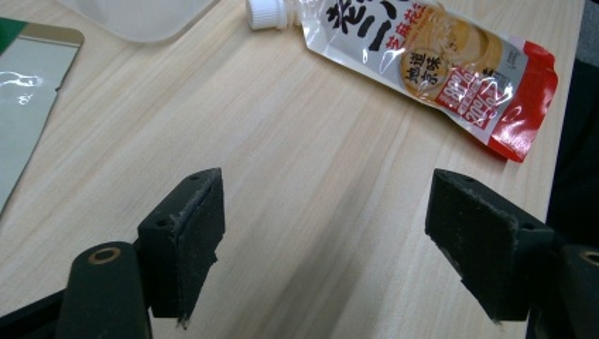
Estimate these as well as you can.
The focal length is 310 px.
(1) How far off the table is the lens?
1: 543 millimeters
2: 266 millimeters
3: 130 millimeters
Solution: 3
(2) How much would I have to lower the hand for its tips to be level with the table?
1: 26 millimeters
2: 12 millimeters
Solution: 1
